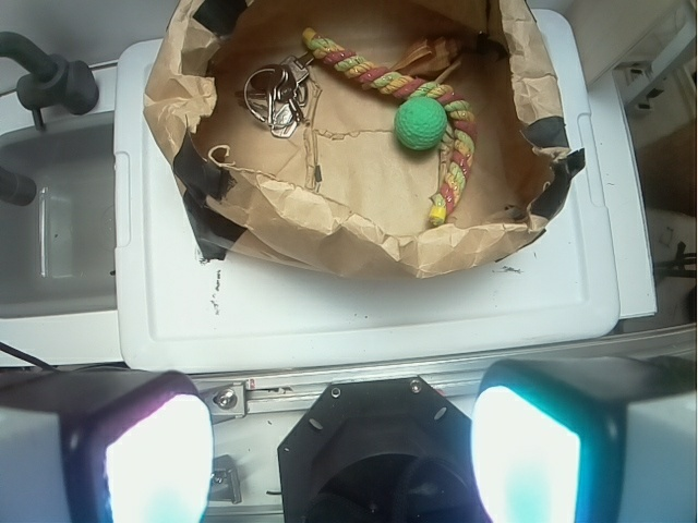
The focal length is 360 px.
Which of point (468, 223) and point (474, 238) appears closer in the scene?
point (474, 238)

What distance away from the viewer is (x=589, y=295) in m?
0.305

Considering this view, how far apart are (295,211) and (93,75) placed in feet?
0.989

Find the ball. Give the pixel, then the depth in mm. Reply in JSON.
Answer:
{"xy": [420, 123], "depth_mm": 289}

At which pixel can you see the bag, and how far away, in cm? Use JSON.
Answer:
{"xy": [327, 218], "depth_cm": 20.2}

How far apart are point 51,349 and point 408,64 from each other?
42.5 cm

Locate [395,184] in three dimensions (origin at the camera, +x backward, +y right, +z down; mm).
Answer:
(-314, 56, -72)

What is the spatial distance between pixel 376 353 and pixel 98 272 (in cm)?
27.4

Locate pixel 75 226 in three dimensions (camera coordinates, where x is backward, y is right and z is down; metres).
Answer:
(-0.344, -0.255, -0.041)

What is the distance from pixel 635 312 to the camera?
30.5 cm

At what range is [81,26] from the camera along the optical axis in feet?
0.996

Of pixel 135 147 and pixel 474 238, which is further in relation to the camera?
pixel 135 147

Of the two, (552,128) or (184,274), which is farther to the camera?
(184,274)

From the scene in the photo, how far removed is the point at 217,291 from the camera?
31.2 cm

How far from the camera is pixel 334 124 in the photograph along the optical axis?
1.054 feet

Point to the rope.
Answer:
(458,151)

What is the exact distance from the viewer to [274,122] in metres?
0.322

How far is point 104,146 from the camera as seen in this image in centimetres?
34.6

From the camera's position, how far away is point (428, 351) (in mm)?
304

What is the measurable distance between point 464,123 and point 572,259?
15.4 cm
